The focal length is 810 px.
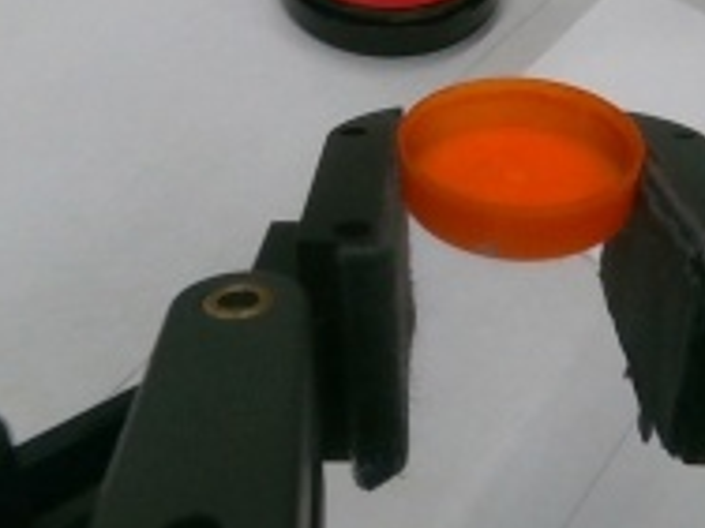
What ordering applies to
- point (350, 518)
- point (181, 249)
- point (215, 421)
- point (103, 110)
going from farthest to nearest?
point (103, 110) > point (181, 249) > point (350, 518) > point (215, 421)

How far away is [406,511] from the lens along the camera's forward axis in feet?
0.53

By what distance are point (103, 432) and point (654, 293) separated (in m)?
0.06

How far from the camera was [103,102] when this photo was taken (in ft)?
0.74

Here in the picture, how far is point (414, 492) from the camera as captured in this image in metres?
0.16

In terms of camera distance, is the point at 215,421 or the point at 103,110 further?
the point at 103,110

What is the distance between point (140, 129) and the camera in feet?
0.72

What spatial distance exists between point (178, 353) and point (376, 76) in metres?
0.17

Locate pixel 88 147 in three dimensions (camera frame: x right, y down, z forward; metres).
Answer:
(-0.067, -0.030, 0.218)

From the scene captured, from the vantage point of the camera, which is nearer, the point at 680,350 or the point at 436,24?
the point at 680,350

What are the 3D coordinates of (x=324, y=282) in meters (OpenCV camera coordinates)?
(-0.003, 0.002, 0.083)

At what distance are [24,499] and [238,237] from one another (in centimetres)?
13.3

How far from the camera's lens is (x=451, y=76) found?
22.9 centimetres

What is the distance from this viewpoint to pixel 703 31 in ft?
0.78

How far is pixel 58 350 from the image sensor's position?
18.5 centimetres

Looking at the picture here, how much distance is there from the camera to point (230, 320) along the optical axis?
0.08 meters

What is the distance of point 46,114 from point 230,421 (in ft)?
0.60
